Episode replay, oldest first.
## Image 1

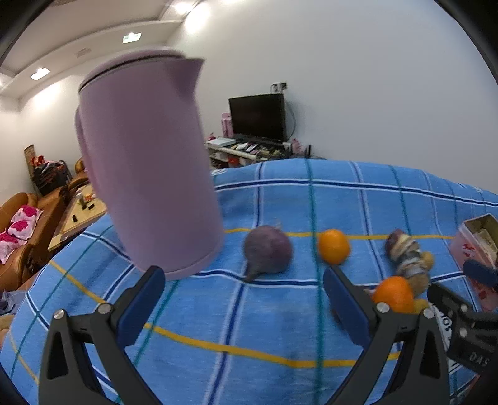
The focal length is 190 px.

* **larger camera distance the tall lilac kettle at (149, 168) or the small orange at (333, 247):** The small orange
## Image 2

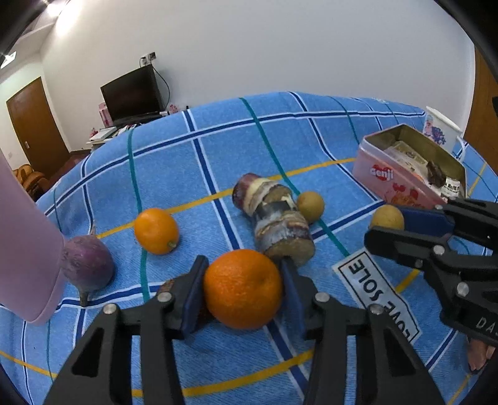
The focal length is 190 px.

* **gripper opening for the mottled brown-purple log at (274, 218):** 1.4 inches
